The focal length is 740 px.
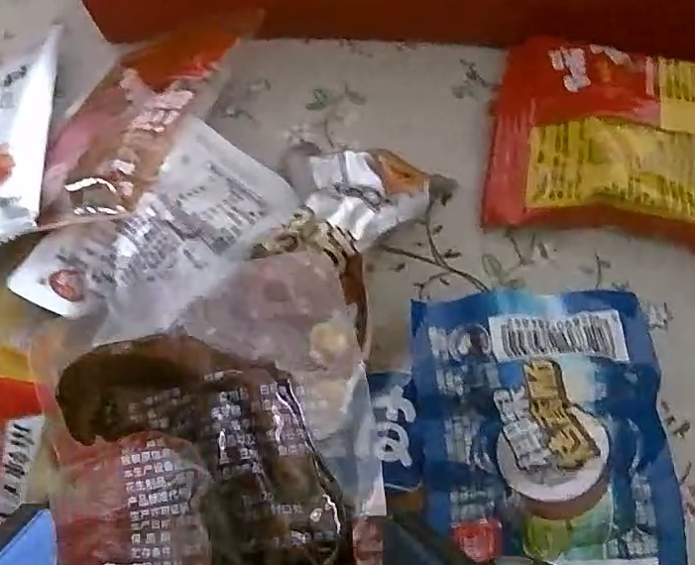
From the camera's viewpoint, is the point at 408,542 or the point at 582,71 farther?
the point at 582,71

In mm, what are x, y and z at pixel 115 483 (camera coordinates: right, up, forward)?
(-46, -40, 138)

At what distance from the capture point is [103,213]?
0.23 meters

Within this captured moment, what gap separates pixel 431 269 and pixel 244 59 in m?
0.13

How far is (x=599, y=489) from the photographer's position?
17.2 centimetres

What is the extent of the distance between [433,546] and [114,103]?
0.687 ft

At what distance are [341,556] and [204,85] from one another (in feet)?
0.58

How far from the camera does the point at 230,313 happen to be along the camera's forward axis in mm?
156

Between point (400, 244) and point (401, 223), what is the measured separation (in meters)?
0.02

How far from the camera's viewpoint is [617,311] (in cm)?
20.0

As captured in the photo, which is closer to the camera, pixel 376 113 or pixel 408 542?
pixel 408 542

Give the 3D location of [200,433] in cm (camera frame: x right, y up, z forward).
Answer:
(-2.8, -2.9, 13.8)

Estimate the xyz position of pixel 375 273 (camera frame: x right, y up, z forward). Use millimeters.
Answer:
(9, 3, 227)

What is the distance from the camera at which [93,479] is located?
0.14 m

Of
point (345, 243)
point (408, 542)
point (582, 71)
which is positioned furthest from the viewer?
point (582, 71)

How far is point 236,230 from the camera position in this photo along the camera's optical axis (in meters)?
0.23

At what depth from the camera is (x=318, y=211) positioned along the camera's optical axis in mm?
214

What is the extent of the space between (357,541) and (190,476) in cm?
3.4

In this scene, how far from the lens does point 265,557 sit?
0.12 m

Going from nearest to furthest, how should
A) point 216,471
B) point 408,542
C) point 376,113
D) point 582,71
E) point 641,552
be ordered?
point 408,542, point 216,471, point 641,552, point 582,71, point 376,113

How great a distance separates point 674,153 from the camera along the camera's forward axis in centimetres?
21.2

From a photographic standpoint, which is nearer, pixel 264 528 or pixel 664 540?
pixel 264 528

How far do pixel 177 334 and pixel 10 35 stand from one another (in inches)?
11.06
